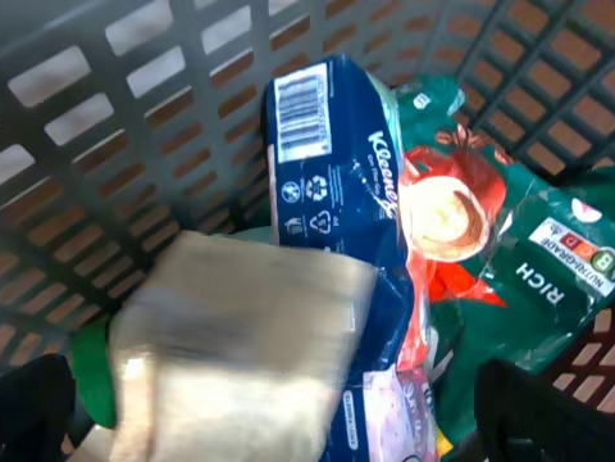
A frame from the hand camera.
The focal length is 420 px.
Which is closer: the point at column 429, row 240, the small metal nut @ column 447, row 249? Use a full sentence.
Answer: I can't answer that: there isn't a small metal nut in the photo.
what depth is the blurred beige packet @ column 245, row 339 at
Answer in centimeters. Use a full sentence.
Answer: Relative to the camera, the blurred beige packet @ column 245, row 339 sits at a depth of 16.6 centimetres.
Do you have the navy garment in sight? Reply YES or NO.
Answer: NO
